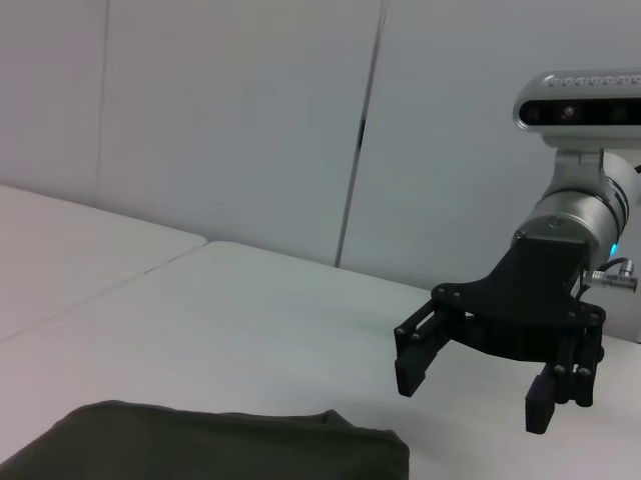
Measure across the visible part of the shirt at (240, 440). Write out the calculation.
True size: about 23.4 cm
Endpoints: (34, 440), (401, 440)
Apparent size = 401 - 34 = 367 px
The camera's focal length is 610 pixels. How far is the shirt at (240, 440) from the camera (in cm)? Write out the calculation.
Depth = focal length * true size / apparent size = 610 * 23.4 / 367 = 38.9 cm
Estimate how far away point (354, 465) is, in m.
0.40
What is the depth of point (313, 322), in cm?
61.4
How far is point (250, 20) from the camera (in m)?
0.75
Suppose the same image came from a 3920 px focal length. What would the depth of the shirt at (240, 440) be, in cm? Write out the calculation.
Depth = focal length * true size / apparent size = 3920 * 23.4 / 367 = 249.9 cm
